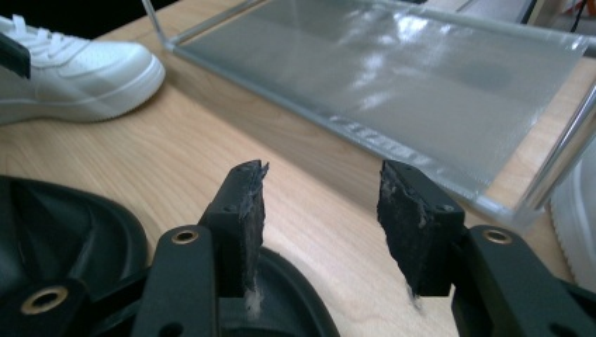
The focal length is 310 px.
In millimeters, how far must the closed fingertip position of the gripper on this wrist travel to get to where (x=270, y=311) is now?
97

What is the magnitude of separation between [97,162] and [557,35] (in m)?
0.508

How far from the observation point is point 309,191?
24.5 cm

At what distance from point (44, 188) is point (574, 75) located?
1.605 feet

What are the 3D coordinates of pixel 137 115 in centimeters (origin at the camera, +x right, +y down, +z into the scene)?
(-18.4, -6.0, 34.9)

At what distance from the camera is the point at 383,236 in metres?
0.210

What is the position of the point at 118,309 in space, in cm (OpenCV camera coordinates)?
(-3.6, 2.9, 6.1)

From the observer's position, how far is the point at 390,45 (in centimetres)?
37.1

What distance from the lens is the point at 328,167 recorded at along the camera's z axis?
25.9 cm

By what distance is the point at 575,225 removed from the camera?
180 mm

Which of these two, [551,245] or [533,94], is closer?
[551,245]

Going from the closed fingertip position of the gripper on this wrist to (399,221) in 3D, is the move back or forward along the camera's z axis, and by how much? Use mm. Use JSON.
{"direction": "back", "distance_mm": 24}

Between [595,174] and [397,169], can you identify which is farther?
[595,174]

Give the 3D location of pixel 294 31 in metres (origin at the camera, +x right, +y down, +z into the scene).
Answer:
(-0.004, -0.193, 0.430)

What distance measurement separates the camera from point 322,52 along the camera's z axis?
15.01 inches

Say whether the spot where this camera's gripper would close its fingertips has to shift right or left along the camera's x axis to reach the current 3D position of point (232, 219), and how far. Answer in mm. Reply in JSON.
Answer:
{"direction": "left", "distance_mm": 24}

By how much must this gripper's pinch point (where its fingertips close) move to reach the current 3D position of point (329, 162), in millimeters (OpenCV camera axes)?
(19, -12, 151)

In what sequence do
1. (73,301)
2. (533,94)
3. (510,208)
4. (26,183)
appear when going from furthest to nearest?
(533,94) > (26,183) > (510,208) > (73,301)

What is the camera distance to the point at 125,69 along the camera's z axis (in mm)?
325

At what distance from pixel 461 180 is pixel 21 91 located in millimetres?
447

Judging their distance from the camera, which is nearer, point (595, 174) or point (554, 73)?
point (595, 174)

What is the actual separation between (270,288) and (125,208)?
140 millimetres

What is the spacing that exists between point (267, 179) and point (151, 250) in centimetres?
10.4

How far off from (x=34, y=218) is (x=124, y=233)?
0.088 meters

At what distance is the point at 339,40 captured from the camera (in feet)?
1.301

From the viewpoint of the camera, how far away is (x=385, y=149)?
259 mm

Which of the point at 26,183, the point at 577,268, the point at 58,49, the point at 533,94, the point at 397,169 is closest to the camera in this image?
the point at 397,169
